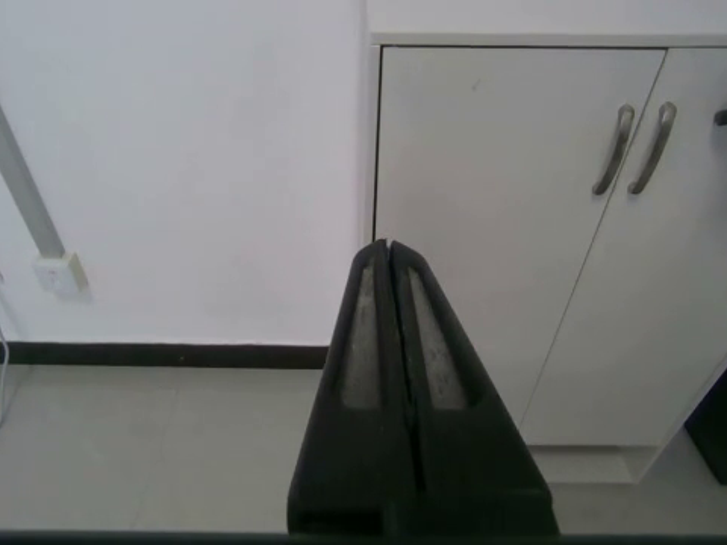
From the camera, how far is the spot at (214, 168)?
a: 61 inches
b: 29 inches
b: 29 inches
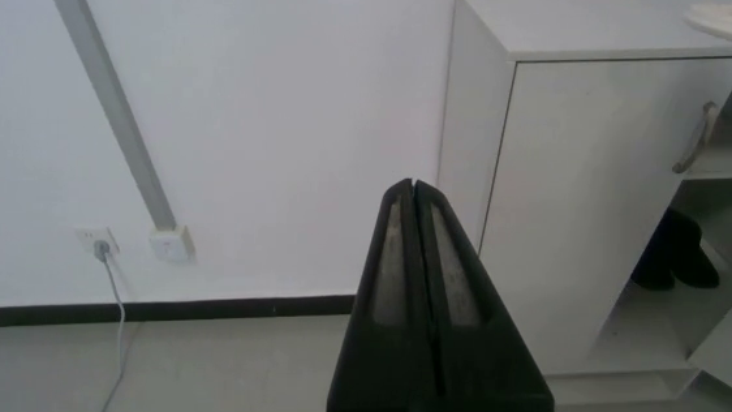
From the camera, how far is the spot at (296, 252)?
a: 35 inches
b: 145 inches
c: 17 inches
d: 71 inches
a: 35 inches
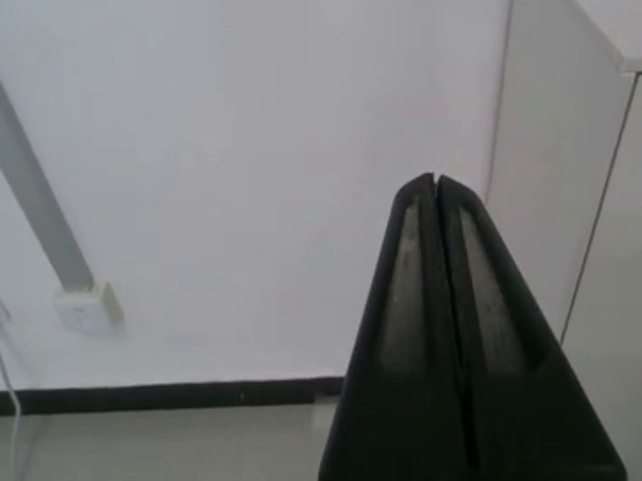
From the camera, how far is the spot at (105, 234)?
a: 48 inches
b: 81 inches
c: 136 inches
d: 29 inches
d: 29 inches
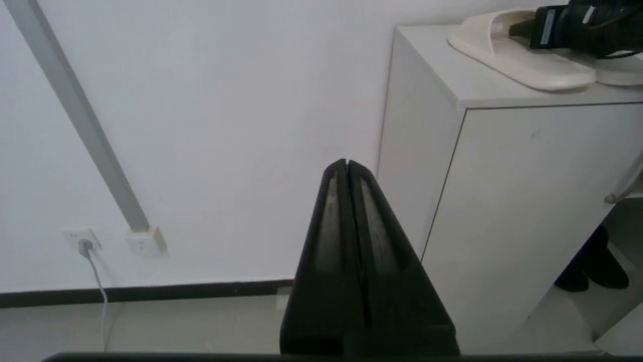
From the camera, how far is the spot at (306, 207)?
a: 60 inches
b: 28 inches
b: 28 inches
